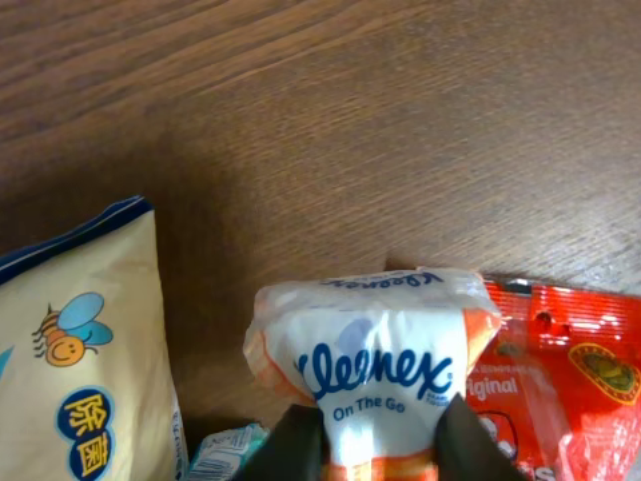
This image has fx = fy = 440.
How far is the packet at <365, 342> from my fingertips? Give it in cm.
Answer:
2.5 cm
